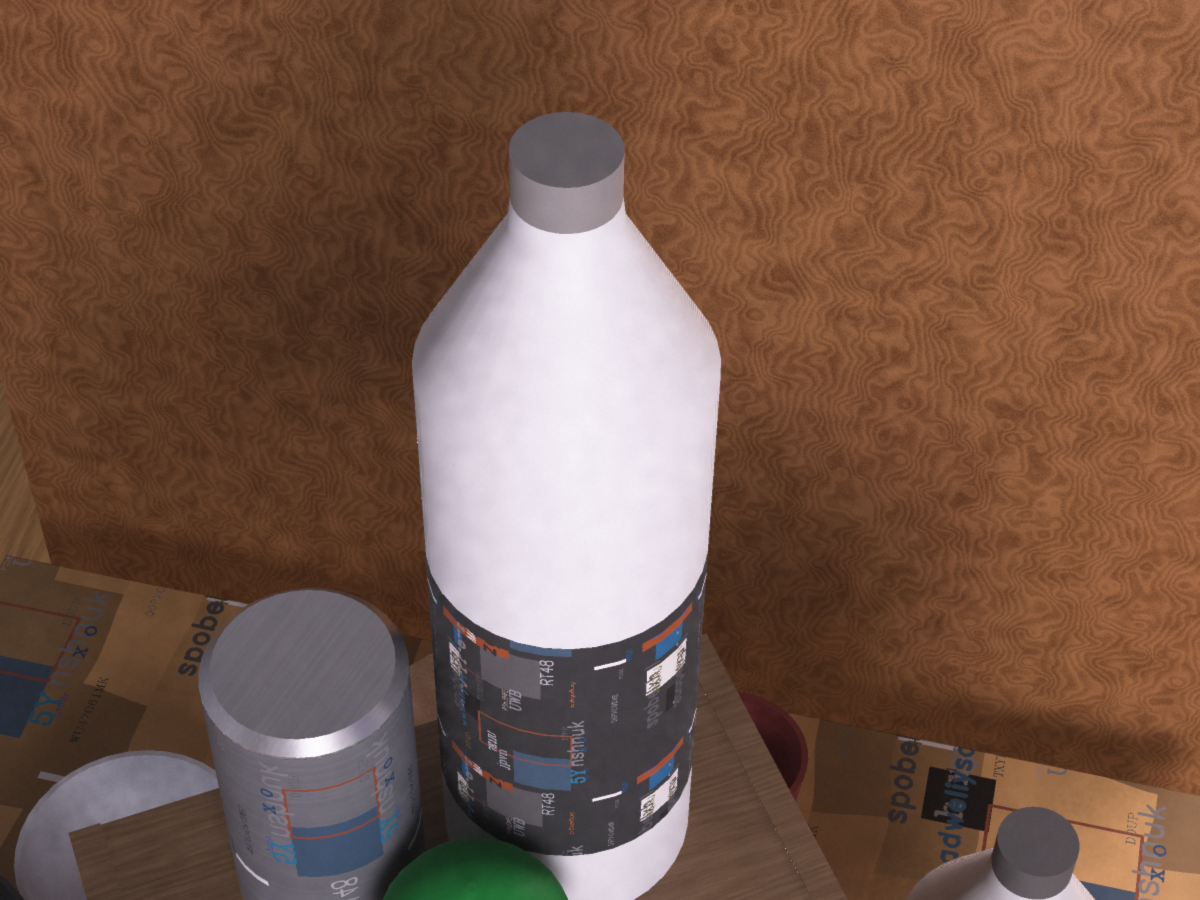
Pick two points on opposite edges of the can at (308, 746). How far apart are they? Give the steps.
Actual span ≈ 6.3 cm
Endpoints: (212, 755), (414, 737)
Span in pixels = √((414 − 212)² + (755 − 737)²) = 203 px
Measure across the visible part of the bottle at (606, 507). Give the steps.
Actual span ≈ 8.4 cm
Endpoints: (422, 495), (709, 515)
Span in pixels = √((709 − 422)² + (515 − 495)²) = 288 px
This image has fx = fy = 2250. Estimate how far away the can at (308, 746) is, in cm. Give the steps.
Distance = focal length × actual span ÷ span in pixels = 2250 × 6.3 ÷ 203 = 69.8 cm
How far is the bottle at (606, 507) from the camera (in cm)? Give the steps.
Distance = focal length × actual span ÷ span in pixels = 2250 × 8.4 ÷ 288 = 65.6 cm
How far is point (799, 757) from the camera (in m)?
1.102
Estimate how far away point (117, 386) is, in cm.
126.6
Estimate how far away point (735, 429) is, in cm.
117.1
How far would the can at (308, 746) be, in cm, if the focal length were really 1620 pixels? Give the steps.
Distance = focal length × actual span ÷ span in pixels = 1620 × 6.3 ÷ 203 = 50.3 cm
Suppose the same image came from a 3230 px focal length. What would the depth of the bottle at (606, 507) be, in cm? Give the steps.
Distance = focal length × actual span ÷ span in pixels = 3230 × 8.4 ÷ 288 = 94.2 cm
